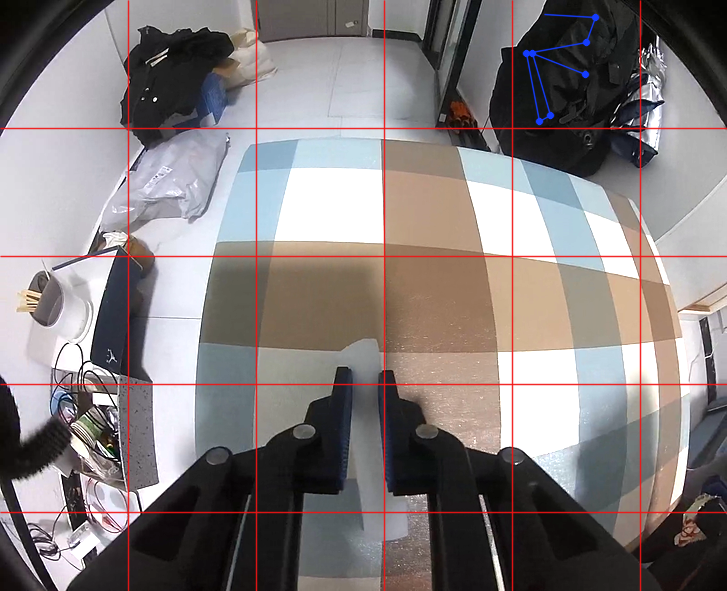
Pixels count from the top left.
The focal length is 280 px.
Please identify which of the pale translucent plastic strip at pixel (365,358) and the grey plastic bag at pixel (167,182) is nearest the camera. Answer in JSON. {"value": "pale translucent plastic strip"}
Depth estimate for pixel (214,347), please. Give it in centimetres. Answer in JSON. {"value_cm": 13.1}
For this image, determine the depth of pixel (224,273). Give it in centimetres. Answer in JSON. {"value_cm": 14.5}
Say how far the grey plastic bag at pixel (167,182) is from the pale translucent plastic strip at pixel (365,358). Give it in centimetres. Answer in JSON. {"value_cm": 75.8}
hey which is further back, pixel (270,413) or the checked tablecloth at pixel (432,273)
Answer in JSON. {"value": "checked tablecloth at pixel (432,273)"}
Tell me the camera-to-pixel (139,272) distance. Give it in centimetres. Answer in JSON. {"value_cm": 46.7}
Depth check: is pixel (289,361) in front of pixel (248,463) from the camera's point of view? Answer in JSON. {"value": false}
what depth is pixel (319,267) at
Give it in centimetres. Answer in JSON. {"value_cm": 14.9}
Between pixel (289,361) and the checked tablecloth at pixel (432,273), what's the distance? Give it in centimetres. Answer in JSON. {"value_cm": 8.9}
